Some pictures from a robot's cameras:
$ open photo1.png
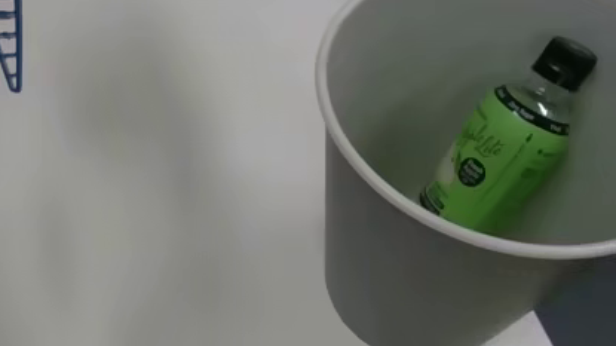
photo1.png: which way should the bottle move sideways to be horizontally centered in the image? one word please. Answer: Left
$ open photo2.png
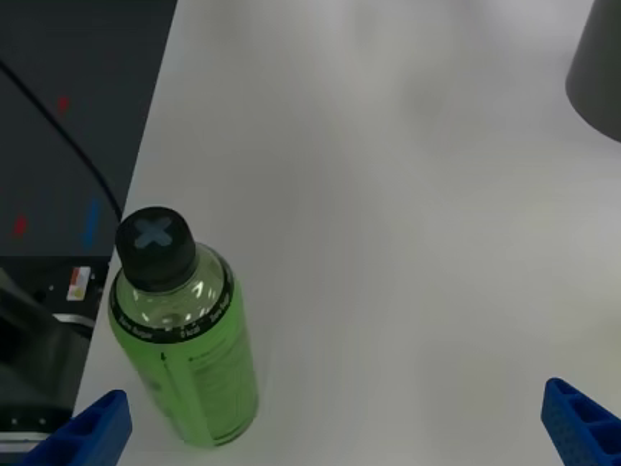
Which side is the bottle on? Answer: Left
